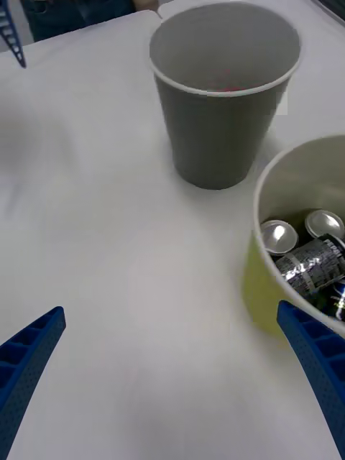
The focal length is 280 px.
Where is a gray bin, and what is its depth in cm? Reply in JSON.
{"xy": [215, 137], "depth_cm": 40.3}
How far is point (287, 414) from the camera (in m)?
0.372
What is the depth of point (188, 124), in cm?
39.6
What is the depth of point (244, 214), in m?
0.509
